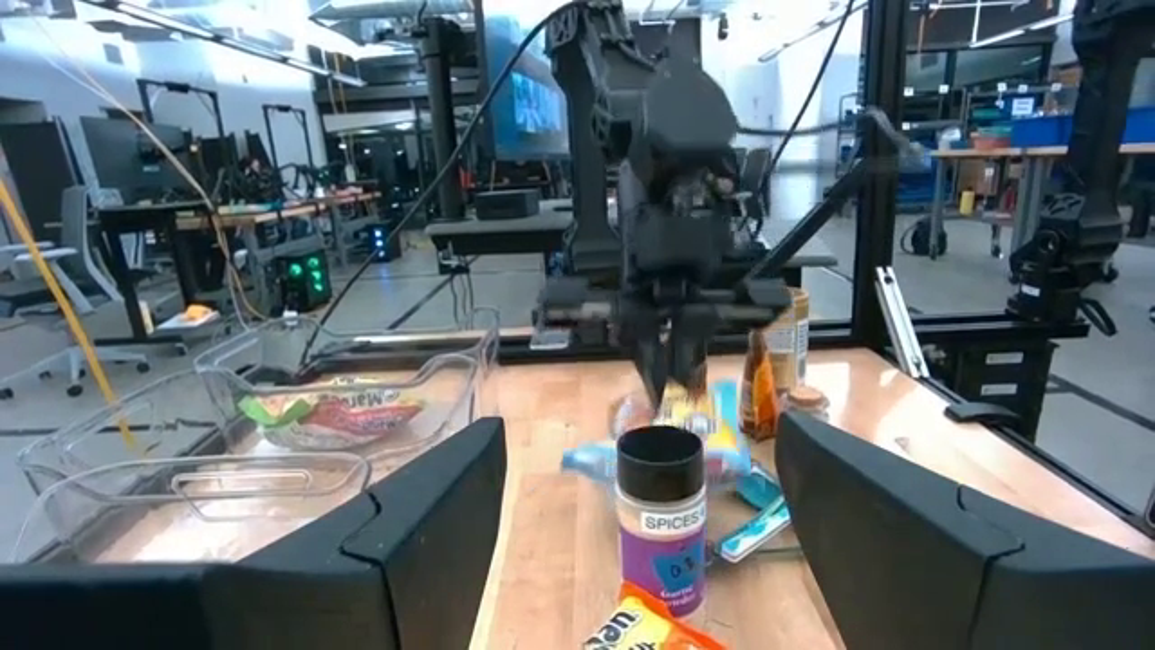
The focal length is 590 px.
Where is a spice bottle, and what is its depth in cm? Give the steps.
Position in the image: (659, 493)
Opposite edges: (619, 522), (704, 522)
Apparent size = 704 - 619 = 85 px
Actual size ≈ 4.4 cm
Depth = focal length * actual size / apparent size = 590 * 4.4 / 85 = 30.5 cm
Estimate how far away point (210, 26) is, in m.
4.53
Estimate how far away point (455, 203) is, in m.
1.22
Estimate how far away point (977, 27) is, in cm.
421.9
